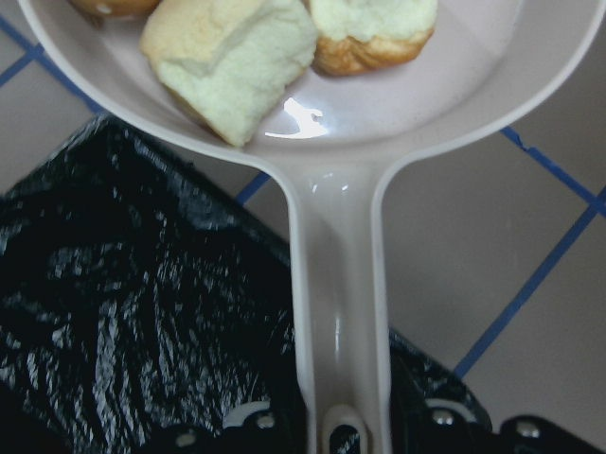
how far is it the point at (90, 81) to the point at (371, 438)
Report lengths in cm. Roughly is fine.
around 14 cm
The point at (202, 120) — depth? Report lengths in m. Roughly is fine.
around 0.18 m
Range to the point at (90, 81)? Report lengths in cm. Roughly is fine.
around 15 cm
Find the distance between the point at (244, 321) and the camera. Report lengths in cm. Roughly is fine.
around 33 cm
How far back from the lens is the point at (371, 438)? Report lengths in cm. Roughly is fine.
around 13 cm
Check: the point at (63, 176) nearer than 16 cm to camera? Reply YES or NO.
NO
